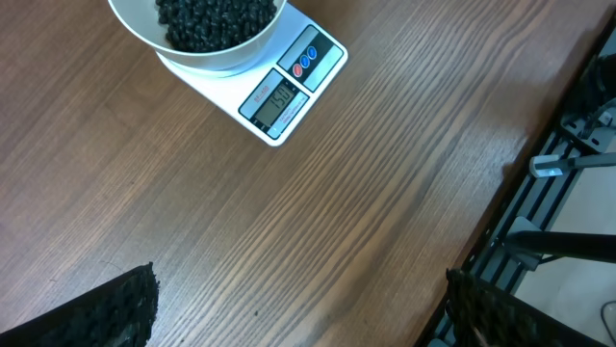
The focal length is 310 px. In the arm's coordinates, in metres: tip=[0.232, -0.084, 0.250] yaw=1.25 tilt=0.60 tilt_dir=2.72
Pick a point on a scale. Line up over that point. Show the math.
Scale: at (268, 91)
Spot straight below the gripper: (292, 237)
Error right in the picture ≈ -0.031 m
Error up in the picture ≈ 0.165 m
Picture right, in the arm's axes = (cos(yaw), sin(yaw)) = (cos(1.25), sin(1.25)) = (0.315, 0.949)
Picture up, in the arm's axes = (-sin(yaw), cos(yaw)) = (-0.949, 0.315)
Move = error right * picture right + error up * picture up = -0.031 * (0.315, 0.949) + 0.165 * (-0.949, 0.315) = (-0.166, 0.023) m
New position = tip + move = (0.232, -0.084) + (-0.166, 0.023) = (0.066, -0.061) m
Length of the move = sqrt((-0.166)^2 + 0.023^2) = 0.168 m
Lined up already (within 0.02 m)? 0.168 >= 0.02, so no
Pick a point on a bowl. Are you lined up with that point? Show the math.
Bowl: at (133, 18)
Spot straight below the gripper: (292, 237)
Error right in the picture ≈ -0.153 m
Error up in the picture ≈ 0.203 m
Picture right, in the arm's axes = (cos(yaw), sin(yaw)) = (cos(1.25), sin(1.25)) = (0.315, 0.949)
Picture up, in the arm's axes = (-sin(yaw), cos(yaw)) = (-0.949, 0.315)
Move = error right * picture right + error up * picture up = -0.153 * (0.315, 0.949) + 0.203 * (-0.949, 0.315) = (-0.241, -0.081) m
New position = tip + move = (0.232, -0.084) + (-0.241, -0.081) = (-0.009, -0.165) m
Length of the move = sqrt((-0.241)^2 + (-0.081)^2) = 0.254 m
Lined up (within 0.02 m)? 0.254 >= 0.02, so no
